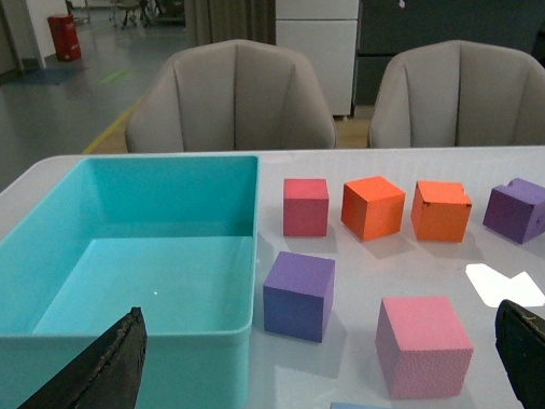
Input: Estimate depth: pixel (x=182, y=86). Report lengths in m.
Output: About 1.037 m
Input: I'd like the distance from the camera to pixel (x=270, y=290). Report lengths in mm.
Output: About 396 mm
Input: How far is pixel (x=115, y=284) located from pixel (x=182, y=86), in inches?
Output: About 25.8 in
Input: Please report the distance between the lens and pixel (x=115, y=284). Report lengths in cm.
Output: About 49.9 cm
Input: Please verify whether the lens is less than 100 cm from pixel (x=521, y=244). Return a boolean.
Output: True
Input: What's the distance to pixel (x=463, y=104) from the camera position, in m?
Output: About 1.091 m
